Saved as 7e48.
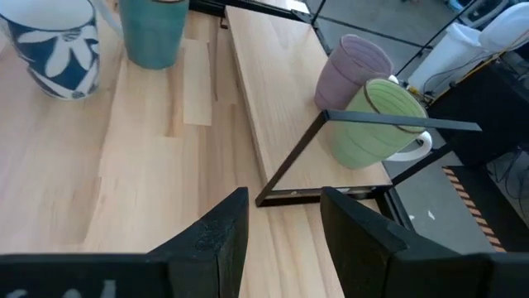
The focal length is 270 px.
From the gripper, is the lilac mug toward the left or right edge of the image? right
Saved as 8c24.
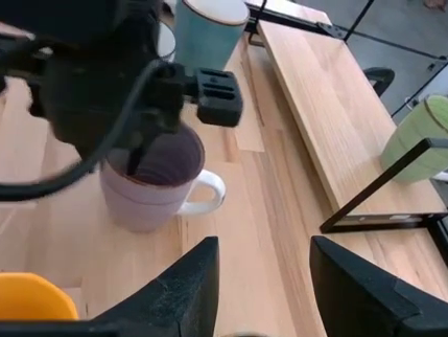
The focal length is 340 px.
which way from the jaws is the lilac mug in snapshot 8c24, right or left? left
